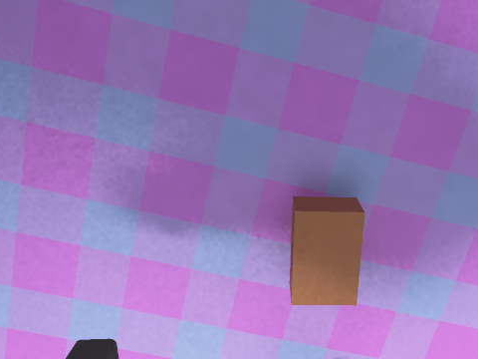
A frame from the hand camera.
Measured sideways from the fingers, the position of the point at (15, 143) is 10 centimeters left.
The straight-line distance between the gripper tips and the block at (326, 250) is 5 centimeters.
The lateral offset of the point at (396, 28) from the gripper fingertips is 3 centimeters right.
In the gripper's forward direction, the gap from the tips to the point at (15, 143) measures 7 centimeters.
